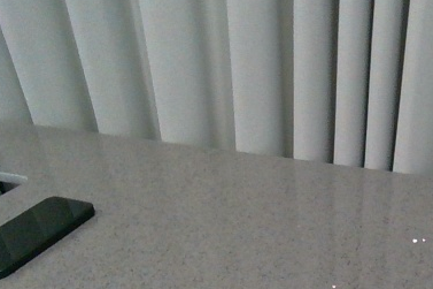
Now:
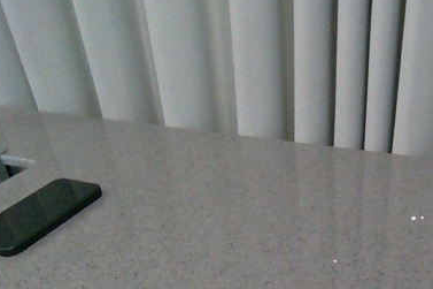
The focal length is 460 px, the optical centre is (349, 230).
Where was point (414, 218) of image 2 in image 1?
[415, 240]
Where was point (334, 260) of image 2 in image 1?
[333, 286]
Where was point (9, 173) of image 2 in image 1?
[2, 189]
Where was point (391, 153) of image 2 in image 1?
[391, 171]
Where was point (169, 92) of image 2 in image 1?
[166, 107]
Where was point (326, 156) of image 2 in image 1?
[326, 173]
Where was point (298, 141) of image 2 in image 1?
[296, 157]
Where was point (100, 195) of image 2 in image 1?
[93, 214]
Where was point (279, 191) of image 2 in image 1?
[277, 211]
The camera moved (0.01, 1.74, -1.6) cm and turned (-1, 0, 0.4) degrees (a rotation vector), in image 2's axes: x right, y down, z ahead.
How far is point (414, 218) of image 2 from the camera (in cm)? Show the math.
In image 1: (415, 240)
Lens distortion: small
With the camera's turn undone = (415, 240) rotated by (1, 0, -0.4) degrees = (415, 232)
Shift in y = 232 - 218 = 14 px
Pixels from centre = 232 - 230 = 2 px
Depth = (focal length · move down - pixels from centre · move ahead) / shift = (460 · 1.74 - 2 · (-1.6)) / 14 = (800.4 - (-3.2)) / 14 = 803.6 / 14 = 57.4 cm
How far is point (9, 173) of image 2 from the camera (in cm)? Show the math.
In image 1: (2, 189)
Lens distortion: too large to triangulate
Depth by eye ≈ 69.0 cm
